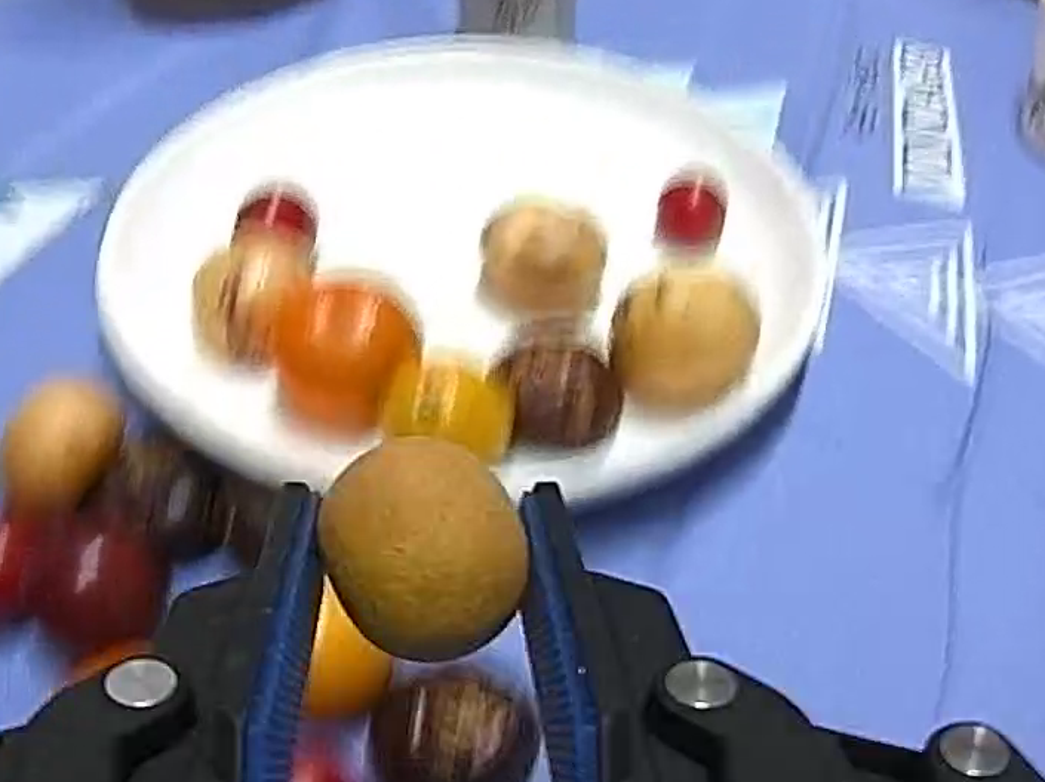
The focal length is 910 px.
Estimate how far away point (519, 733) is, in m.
0.189
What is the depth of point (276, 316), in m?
0.275
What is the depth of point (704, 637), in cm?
22.2
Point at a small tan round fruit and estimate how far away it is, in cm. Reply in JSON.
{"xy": [424, 548], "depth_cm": 10.5}
